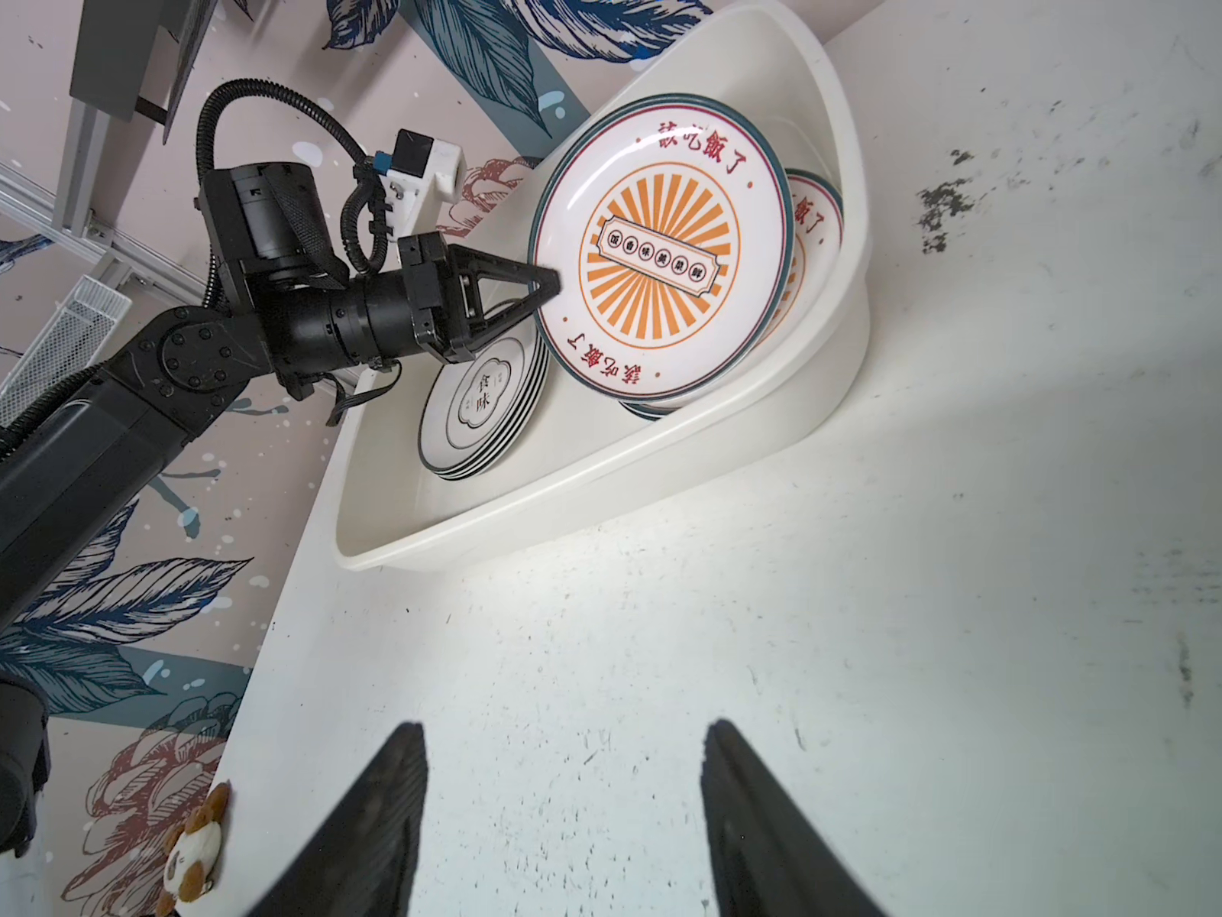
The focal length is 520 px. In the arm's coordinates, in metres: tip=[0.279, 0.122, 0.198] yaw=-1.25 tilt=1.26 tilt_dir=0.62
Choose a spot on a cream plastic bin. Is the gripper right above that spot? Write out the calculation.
Cream plastic bin: pixel (593, 463)
Where the gripper would land: (876, 818)
Gap right in the picture ≈ -0.054 m
Gap up in the picture ≈ 0.138 m
Picture right, in the arm's axes = (cos(yaw), sin(yaw)) = (cos(-1.25), sin(-1.25)) = (0.315, -0.949)
Picture up, in the arm's axes = (-sin(yaw), cos(yaw)) = (0.949, 0.315)
Move = gap right · picture right + gap up · picture up = -0.054 · (0.315, -0.949) + 0.138 · (0.949, 0.315) = (0.114, 0.095) m
Goal = tip + move = (0.279, 0.122) + (0.114, 0.095) = (0.393, 0.217) m
Distance to move = √(0.114² + 0.095²) = 0.148 m
Lined up (within 0.02 m)? 0.148 ≥ 0.02, so no
